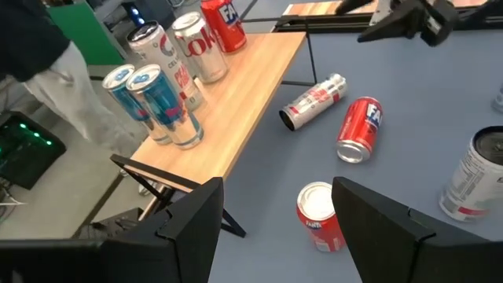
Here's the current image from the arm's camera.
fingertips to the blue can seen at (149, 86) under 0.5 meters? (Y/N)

Y

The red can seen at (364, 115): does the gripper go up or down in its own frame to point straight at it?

down

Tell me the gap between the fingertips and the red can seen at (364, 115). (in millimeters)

388 millimeters

